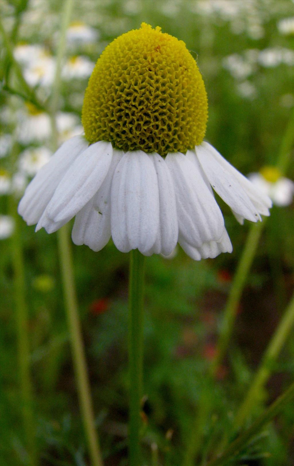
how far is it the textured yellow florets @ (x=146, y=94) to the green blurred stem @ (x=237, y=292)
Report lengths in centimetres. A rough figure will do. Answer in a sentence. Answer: Taking depth into account, the textured yellow florets @ (x=146, y=94) and the green blurred stem @ (x=237, y=292) are 4 cm apart.
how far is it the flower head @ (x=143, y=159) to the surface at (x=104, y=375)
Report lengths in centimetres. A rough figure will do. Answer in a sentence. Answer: Taking depth into account, the flower head @ (x=143, y=159) and the surface at (x=104, y=375) are 6 cm apart.
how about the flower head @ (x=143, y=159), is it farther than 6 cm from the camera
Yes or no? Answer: no
